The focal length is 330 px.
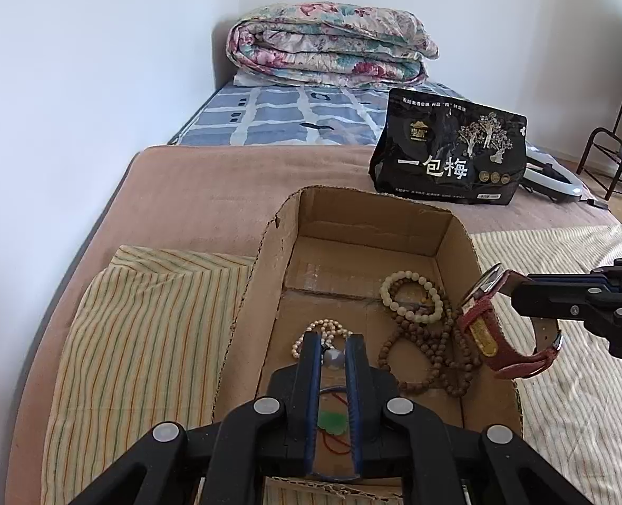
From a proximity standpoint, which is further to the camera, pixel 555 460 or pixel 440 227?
pixel 440 227

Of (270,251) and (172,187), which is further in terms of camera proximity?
(172,187)

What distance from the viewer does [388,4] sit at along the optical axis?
3.919 feet

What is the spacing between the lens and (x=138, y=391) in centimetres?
20.6

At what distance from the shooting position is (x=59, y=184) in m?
0.29

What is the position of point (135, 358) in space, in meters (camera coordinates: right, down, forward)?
(-0.144, 0.085, 0.226)

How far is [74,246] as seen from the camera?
32.7cm

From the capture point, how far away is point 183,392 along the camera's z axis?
0.695 feet

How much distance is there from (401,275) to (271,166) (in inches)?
11.38

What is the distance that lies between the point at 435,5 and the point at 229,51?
108.1cm

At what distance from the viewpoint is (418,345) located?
0.25m

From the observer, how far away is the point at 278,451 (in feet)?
0.22

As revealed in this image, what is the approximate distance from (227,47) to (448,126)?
839 mm

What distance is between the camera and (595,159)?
160.3 cm

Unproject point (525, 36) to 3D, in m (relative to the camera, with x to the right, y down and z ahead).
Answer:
(1.184, -1.247, 1.225)

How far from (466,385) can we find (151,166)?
0.51 meters

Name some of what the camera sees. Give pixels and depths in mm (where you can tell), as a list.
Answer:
- open cardboard box [256,266]: 230 mm
- folded floral quilt [330,45]: 946 mm
- brown bead strand [430,350]
- small pearl bracelet [324,329]
- red cord [332,424]
- striped cloth [145,339]: 241 mm

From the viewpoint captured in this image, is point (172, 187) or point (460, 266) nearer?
point (460, 266)
